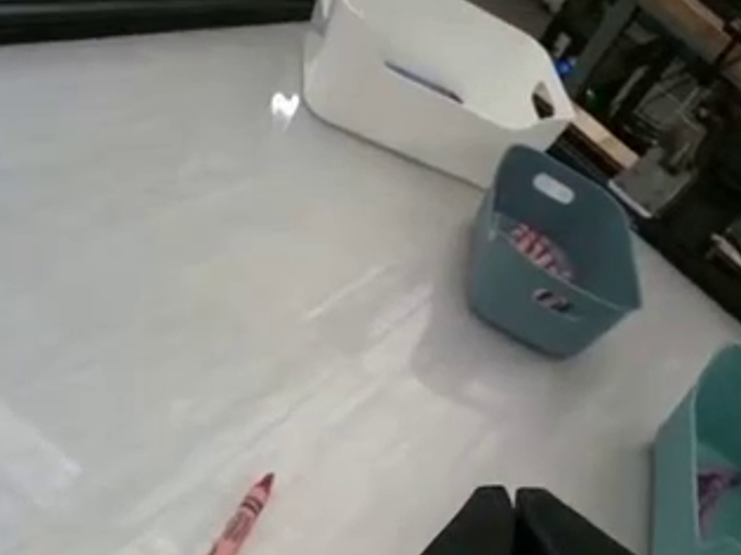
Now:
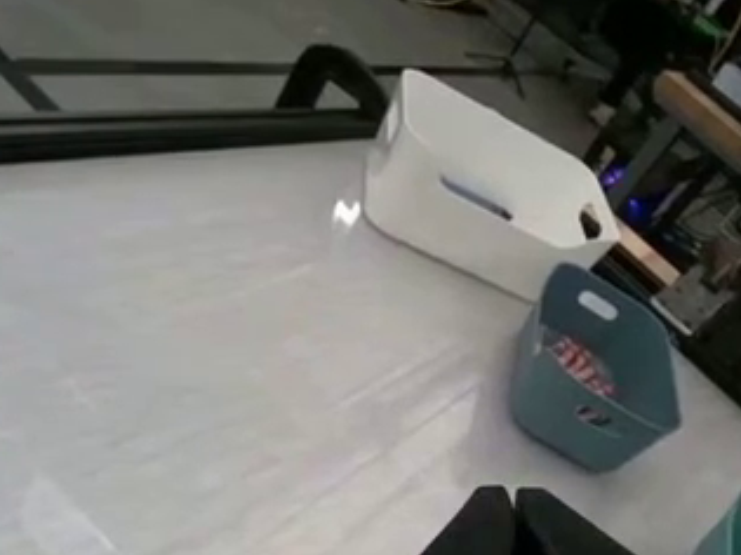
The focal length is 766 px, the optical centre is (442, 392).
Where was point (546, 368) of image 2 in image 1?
[503, 254]
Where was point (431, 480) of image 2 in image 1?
[389, 374]
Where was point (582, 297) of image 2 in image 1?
[537, 180]
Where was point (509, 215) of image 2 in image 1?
[458, 97]
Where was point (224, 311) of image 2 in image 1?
[158, 208]
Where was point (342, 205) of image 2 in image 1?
[280, 96]
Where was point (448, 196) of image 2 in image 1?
[393, 79]
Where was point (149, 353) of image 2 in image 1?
[79, 255]
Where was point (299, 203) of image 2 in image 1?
[233, 92]
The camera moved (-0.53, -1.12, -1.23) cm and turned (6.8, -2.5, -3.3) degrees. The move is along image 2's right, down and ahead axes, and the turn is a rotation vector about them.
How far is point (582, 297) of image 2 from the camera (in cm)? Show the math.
Same point in image 1: (537, 180)
Lens distortion: small
Corrected for the turn = (537, 180) rotated by (-6.8, 2.5, 3.3) degrees = (578, 281)
Disparity in y = 281 - 297 = -16 px
Pixels from centre = 281 - 392 = -111 px
Depth = (focal length · move down - pixels from centre · move ahead) / disparity = (766 · (-1.12) - (-111) · (-1.23)) / (-16) = (-857.92 - 136.53) / (-16) = -994.45 / (-16) = 62.2 cm
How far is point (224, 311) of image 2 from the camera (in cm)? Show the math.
Same point in image 1: (158, 208)
Lens distortion: small
Corrected for the turn = (158, 208) rotated by (-6.8, 2.5, 3.3) degrees = (209, 289)
Disparity in y = 289 - 311 = -22 px
Pixels from centre = 289 - 392 = -103 px
Depth = (focal length · move down - pixels from centre · move ahead) / disparity = (766 · (-1.12) - (-103) · (-1.23)) / (-22) = (-857.92 - 126.69) / (-22) = -984.61 / (-22) = 44.8 cm
